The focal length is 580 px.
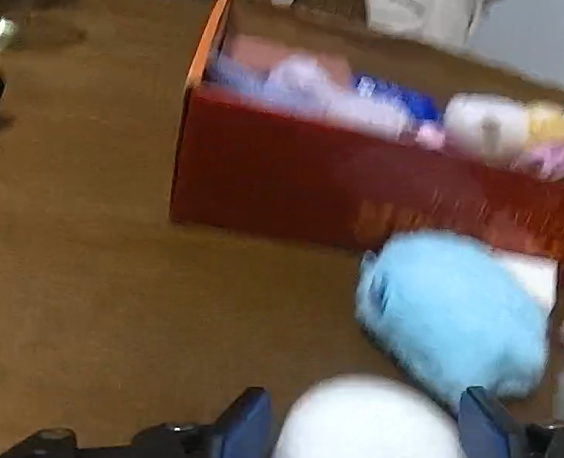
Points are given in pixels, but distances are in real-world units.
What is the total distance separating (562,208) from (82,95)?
303mm

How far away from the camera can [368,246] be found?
0.283 meters

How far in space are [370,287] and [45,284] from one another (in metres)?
0.132

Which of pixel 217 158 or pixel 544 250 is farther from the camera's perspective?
pixel 544 250

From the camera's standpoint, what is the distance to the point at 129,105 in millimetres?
367

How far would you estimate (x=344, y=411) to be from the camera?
0.138m

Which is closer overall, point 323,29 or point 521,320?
point 521,320

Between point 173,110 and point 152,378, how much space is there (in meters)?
0.224

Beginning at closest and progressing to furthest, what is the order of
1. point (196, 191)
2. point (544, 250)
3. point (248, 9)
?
point (196, 191) → point (544, 250) → point (248, 9)

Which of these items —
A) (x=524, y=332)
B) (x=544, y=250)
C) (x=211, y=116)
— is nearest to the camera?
(x=524, y=332)

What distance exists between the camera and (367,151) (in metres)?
0.250

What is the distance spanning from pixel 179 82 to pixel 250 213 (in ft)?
0.628

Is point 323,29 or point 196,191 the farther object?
point 323,29

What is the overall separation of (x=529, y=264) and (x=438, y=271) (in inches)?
3.48

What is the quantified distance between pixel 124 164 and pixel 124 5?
33.1 centimetres

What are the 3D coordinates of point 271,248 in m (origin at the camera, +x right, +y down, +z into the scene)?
(-0.005, 0.009, 0.276)

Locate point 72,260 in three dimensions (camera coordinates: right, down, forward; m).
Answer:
(-0.090, 0.012, 0.235)

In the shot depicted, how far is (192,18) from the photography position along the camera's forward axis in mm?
573

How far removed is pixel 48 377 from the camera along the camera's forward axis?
184mm

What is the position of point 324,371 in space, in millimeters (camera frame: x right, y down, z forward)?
(16, 55, 218)

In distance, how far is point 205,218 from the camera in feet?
0.891

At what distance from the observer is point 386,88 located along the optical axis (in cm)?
43.6

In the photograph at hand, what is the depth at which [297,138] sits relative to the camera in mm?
245
